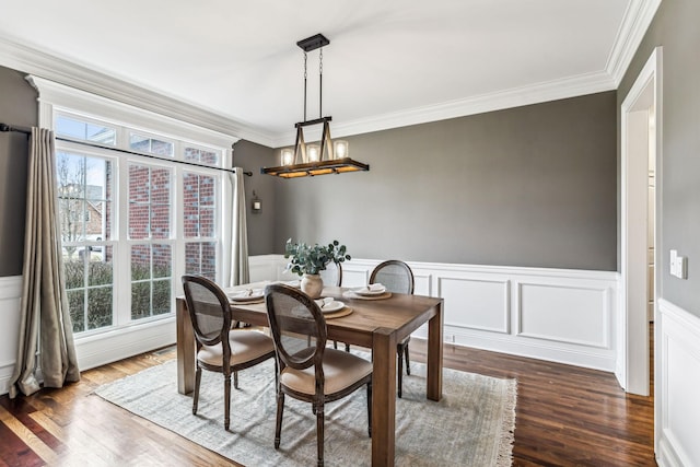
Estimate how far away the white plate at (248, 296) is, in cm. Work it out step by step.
Edges: (228, 297), (264, 294)
Actual span ≈ 26.4 cm
Apparent span = √((264 − 228)² + (297 − 294)²) = 36 px
Focal length ≈ 360 px
Distance from the camera = focal length × actual span ÷ apparent span = 360 × 26.4 ÷ 36 = 264.0 cm
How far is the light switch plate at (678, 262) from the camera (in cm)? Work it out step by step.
Edges: (676, 250), (676, 277)
Actual span ≈ 13.2 cm
Apparent span = 277 − 250 = 27 px
Distance from the camera = focal length × actual span ÷ apparent span = 360 × 13.2 ÷ 27 = 176.0 cm
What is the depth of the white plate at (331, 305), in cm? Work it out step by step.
Edges: (321, 310), (345, 305)
Actual span ≈ 16.1 cm
Apparent span = √((345 − 321)² + (310 − 305)²) = 25 px
Distance from the camera = focal length × actual span ÷ apparent span = 360 × 16.1 ÷ 25 = 231.8 cm
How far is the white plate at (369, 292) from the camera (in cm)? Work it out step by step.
Edges: (352, 291), (386, 291)
Actual span ≈ 26.2 cm
Apparent span = 386 − 352 = 34 px
Distance from the camera = focal length × actual span ÷ apparent span = 360 × 26.2 ÷ 34 = 277.4 cm
